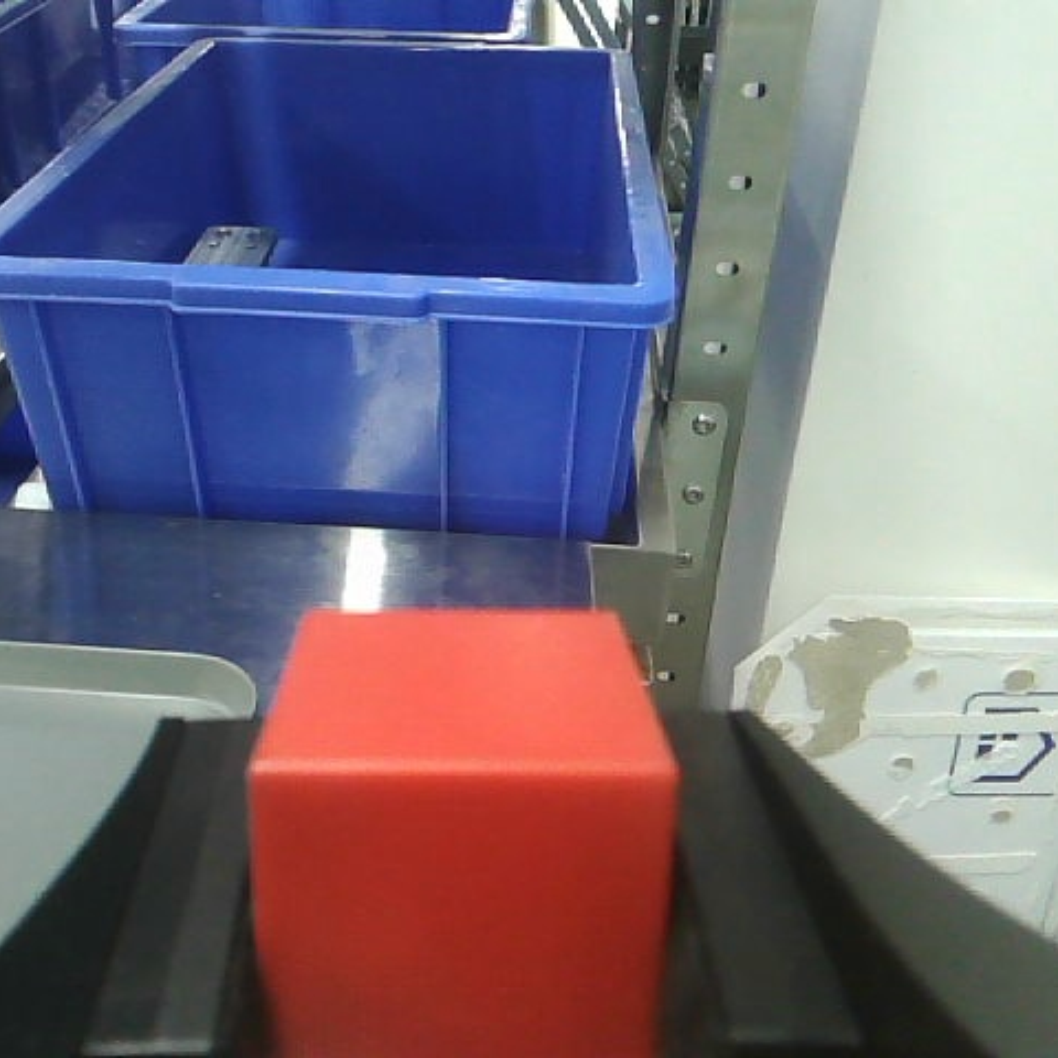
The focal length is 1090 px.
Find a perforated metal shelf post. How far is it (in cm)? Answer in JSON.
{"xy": [730, 287], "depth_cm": 64.8}
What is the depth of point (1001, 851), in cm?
91.4
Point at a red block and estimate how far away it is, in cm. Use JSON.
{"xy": [459, 827], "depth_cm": 8.1}
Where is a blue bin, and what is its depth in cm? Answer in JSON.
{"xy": [333, 287], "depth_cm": 51.2}
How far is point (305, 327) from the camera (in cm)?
52.7
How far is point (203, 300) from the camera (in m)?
0.515
